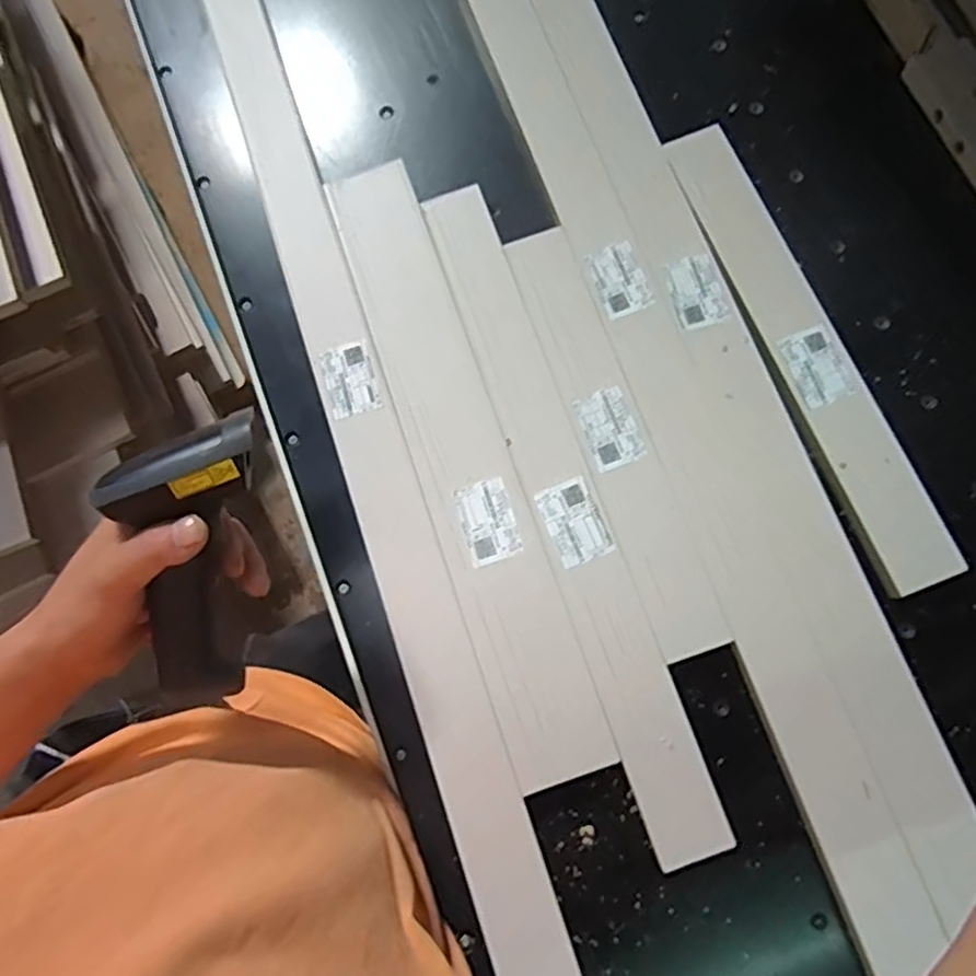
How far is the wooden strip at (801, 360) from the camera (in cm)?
52.2
